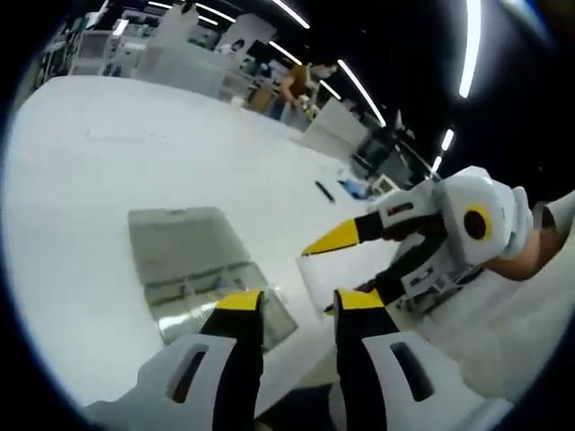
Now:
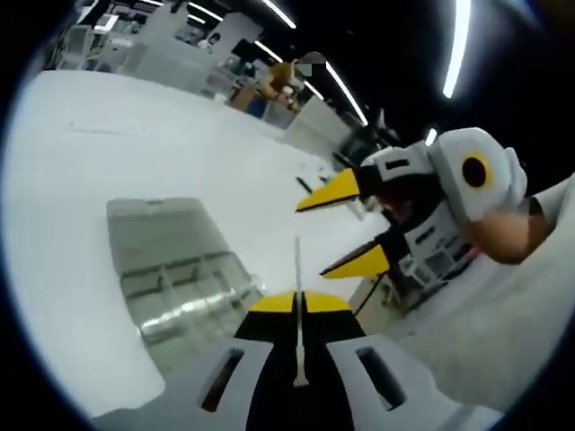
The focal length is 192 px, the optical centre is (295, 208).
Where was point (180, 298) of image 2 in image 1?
[200, 304]
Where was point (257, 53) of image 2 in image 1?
[272, 54]
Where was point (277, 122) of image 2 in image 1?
[295, 123]
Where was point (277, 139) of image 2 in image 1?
[295, 143]
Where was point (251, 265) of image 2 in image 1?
[270, 274]
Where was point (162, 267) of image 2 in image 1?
[185, 277]
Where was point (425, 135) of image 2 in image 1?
[442, 136]
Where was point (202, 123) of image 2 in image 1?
[221, 128]
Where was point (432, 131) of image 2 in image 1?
[449, 132]
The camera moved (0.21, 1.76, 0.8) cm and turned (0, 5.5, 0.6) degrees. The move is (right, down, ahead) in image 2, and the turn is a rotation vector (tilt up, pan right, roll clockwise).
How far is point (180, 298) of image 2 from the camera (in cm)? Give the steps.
Same point in image 1: (200, 304)
Lens distortion: too large to triangulate
Estimated depth ≈ 18.8 cm
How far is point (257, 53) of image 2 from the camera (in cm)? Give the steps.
Same point in image 1: (272, 54)
Lens distortion: too large to triangulate
Estimated depth ≈ 314.3 cm
